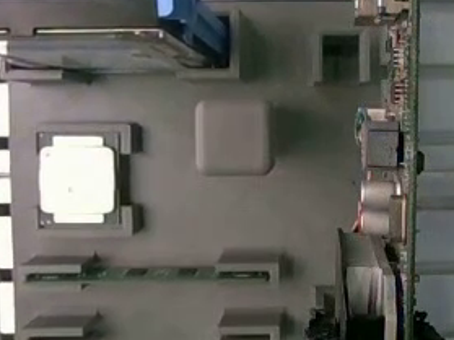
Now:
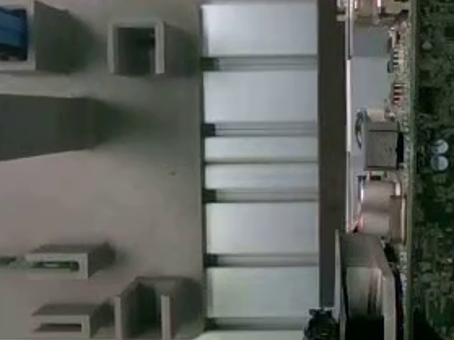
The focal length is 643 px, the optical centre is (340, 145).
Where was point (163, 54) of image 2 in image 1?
[368, 62]
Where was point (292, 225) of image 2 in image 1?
out of view
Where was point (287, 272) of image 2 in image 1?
out of view
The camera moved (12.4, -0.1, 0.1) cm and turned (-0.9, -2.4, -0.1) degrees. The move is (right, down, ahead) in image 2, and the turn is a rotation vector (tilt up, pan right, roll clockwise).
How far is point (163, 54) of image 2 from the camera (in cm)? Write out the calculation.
Match in image 1: (368, 62)
Lens distortion: small
Without the rotation = (368, 62) rotated by (0.9, 2.4, 0.1) degrees = (395, 52)
Shift in x = 395 − 163 = 232 px
Pixels from centre = 395 − 340 = 55 px
Depth = (focal length × move right − pixels from centre × move ahead) ÷ shift = (643 × 12.4 − 55 × 0.1) ÷ 232 = (7973.2 − 5.5) ÷ 232 = 7967.7 ÷ 232 = 34.3 cm
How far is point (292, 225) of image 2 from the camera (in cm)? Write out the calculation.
Match in image 1: out of view, so can't triangulate
Estimated depth ≈ 38.9 cm
